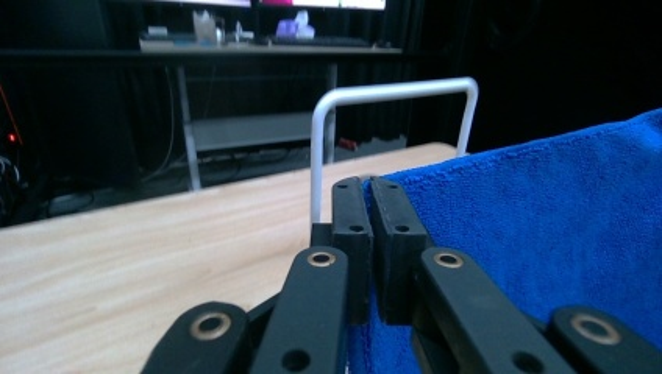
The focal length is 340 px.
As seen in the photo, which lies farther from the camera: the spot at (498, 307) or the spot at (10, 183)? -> spot at (10, 183)
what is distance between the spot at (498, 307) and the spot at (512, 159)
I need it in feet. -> 0.4
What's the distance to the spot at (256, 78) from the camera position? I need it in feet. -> 6.5
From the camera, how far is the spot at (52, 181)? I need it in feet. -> 5.4
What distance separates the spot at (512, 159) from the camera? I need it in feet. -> 0.6
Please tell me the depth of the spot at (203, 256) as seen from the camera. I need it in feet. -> 1.2
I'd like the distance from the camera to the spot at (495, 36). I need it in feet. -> 4.5
